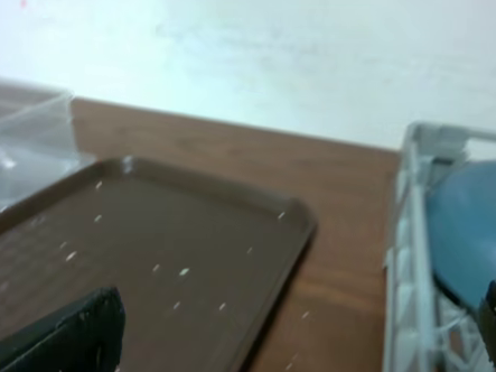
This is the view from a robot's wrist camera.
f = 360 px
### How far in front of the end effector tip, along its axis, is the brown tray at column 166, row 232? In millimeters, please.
249

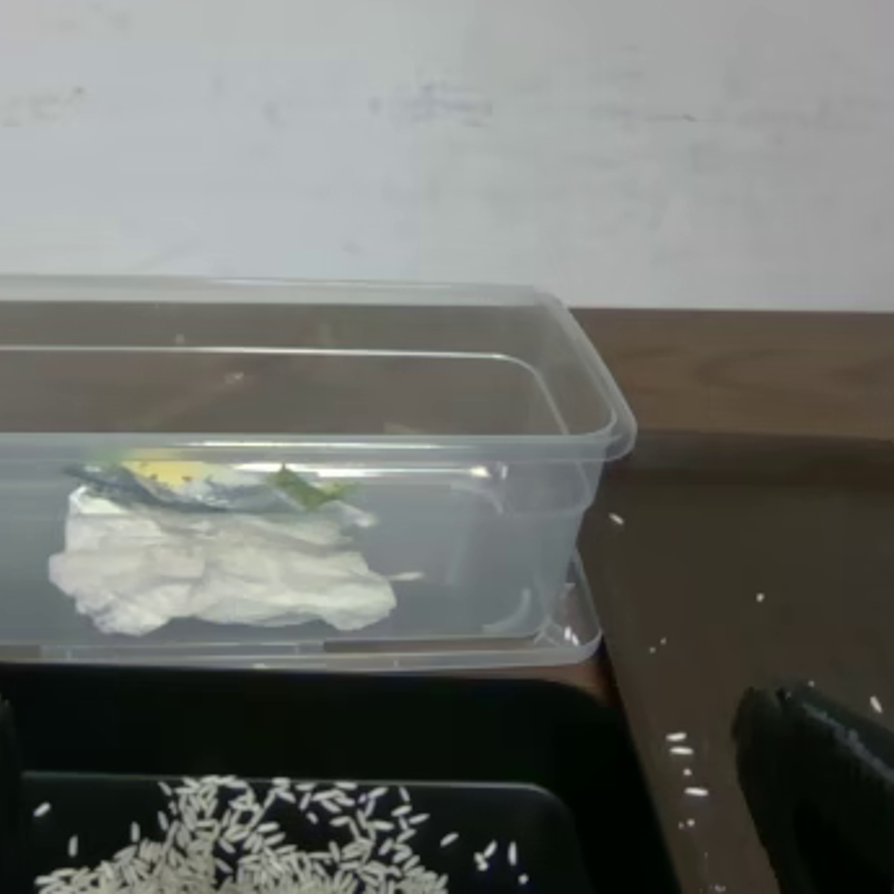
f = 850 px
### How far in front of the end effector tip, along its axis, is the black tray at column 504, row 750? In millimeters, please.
130

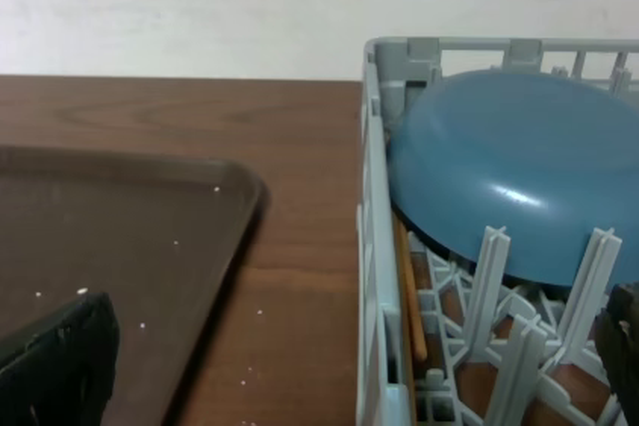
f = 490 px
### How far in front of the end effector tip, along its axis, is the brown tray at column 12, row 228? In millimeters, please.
234

